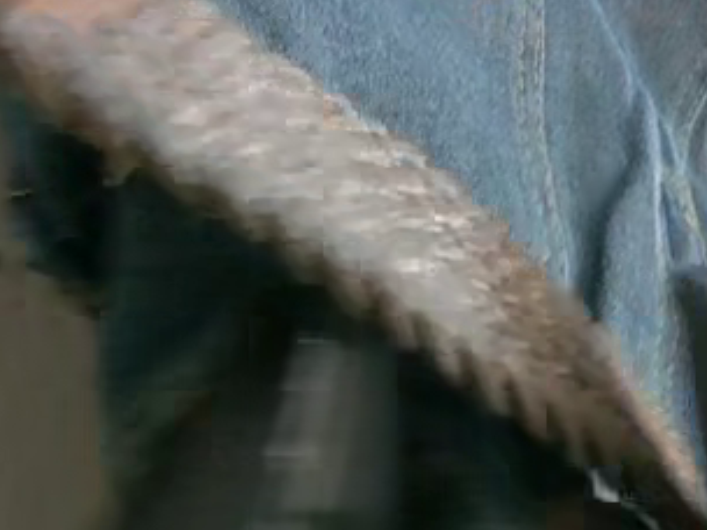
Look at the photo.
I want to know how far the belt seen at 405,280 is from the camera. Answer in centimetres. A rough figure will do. 7
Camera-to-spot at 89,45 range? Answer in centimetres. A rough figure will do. 6
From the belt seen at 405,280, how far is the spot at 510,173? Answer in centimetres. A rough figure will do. 11
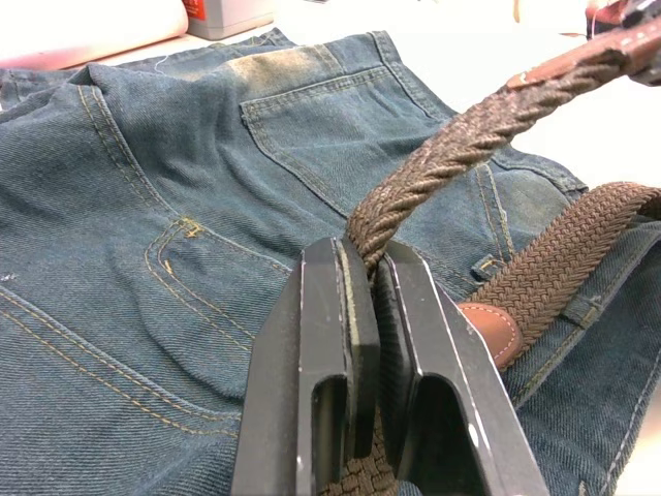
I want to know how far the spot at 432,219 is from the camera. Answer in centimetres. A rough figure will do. 23
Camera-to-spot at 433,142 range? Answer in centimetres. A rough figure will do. 8
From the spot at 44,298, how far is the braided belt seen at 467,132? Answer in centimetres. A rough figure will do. 19
